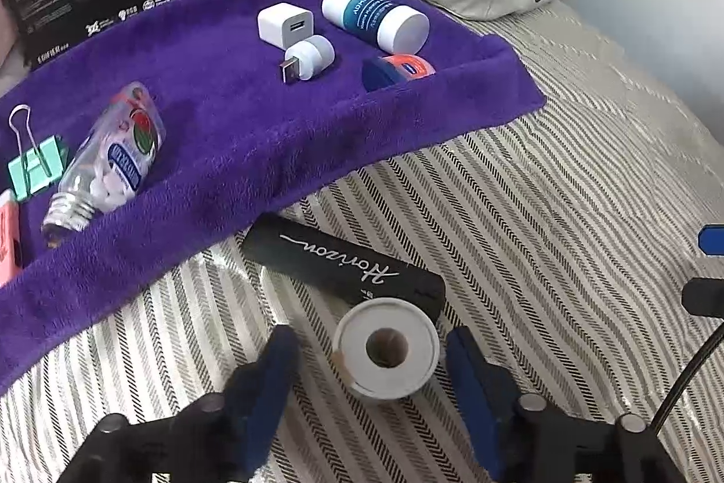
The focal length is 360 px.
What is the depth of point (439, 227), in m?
0.15
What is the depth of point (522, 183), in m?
0.17
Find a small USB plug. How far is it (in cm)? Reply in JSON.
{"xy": [308, 58], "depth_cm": 17.9}
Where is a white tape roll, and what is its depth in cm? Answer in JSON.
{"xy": [386, 351], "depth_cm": 10.2}
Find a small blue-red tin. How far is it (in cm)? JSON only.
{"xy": [398, 69], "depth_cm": 17.6}
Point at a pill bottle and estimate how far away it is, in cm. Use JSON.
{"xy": [108, 162], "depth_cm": 11.4}
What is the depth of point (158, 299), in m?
0.13
